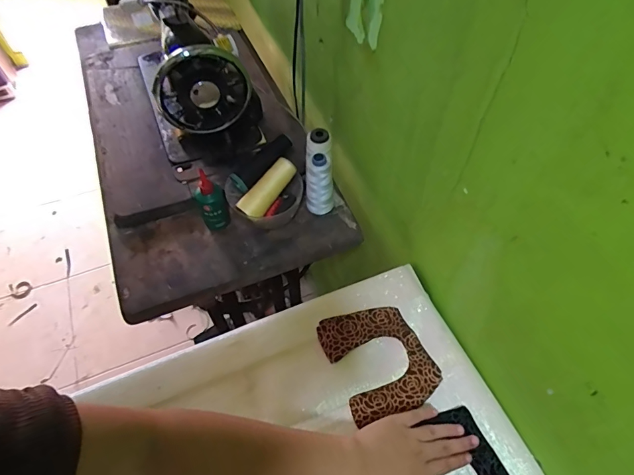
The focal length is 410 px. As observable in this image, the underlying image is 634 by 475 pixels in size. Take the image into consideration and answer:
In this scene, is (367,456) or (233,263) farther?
(233,263)

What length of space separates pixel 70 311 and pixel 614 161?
1522 millimetres

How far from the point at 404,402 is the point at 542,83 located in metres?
0.393

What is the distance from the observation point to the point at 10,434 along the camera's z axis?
261 mm

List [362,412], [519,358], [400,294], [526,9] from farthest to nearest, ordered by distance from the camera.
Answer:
[400,294]
[362,412]
[519,358]
[526,9]

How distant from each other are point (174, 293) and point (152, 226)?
5.60 inches

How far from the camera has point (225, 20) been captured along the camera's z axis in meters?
1.079

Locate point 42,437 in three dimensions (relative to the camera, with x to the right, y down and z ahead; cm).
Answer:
(-17.8, 13.0, 26.8)

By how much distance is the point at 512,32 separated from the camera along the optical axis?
32.3 cm

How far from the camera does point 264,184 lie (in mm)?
658

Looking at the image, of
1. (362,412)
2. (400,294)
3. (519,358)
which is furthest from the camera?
(400,294)

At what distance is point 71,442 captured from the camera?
0.275 m

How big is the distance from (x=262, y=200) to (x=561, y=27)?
0.458 metres

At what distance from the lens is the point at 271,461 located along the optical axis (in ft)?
1.157

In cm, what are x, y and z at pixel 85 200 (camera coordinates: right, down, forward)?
(-90.0, -14.3, 163.0)

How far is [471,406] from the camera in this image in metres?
0.516

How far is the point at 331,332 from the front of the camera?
1.846ft

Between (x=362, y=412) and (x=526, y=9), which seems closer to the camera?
(x=526, y=9)

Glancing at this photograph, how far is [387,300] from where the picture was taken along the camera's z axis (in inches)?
23.54

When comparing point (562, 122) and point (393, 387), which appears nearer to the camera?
point (562, 122)

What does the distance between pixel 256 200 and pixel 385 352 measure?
0.301 m

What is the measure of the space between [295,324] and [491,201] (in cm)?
30.5

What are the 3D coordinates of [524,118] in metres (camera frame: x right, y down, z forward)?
(0.173, -0.099, 0.340)
